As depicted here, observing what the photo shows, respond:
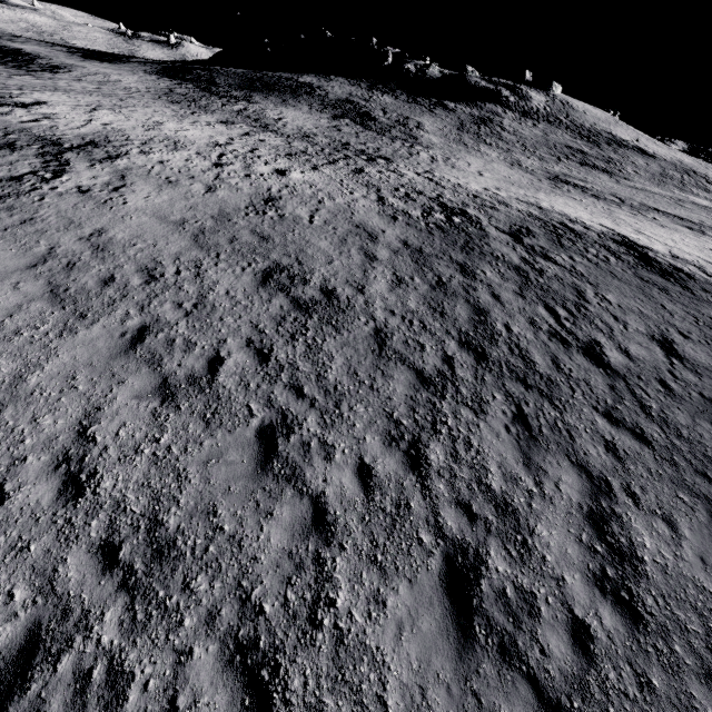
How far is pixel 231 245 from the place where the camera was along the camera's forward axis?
38.9ft

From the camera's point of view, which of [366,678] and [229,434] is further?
[229,434]

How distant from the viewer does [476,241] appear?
1558 centimetres

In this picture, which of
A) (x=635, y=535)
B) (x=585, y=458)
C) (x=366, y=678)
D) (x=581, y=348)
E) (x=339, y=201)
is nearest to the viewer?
(x=366, y=678)

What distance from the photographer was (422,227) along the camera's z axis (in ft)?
51.9

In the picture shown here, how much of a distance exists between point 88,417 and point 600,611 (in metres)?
9.43

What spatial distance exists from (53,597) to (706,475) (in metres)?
12.3

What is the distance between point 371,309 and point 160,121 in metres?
24.8

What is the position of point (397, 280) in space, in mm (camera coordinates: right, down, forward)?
(1404, -2528, 11984)

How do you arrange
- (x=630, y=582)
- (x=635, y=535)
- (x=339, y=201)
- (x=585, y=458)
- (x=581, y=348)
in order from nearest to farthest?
(x=630, y=582) < (x=635, y=535) < (x=585, y=458) < (x=581, y=348) < (x=339, y=201)

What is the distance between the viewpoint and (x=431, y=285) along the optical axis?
1213 cm

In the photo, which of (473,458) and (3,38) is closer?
(473,458)

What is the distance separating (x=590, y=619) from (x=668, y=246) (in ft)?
74.8

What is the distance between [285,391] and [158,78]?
215 feet

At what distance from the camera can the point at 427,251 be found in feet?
46.0

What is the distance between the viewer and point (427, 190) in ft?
70.1

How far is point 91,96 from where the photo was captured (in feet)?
96.7

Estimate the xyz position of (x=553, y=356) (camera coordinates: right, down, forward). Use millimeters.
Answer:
(5681, 16, 10242)

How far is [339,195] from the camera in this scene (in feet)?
57.0

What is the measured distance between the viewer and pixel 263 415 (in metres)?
7.32

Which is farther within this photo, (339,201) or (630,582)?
(339,201)

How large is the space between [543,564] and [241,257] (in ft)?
36.0

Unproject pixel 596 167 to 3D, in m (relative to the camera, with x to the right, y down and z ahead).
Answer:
(32.37, -25.34, 47.84)
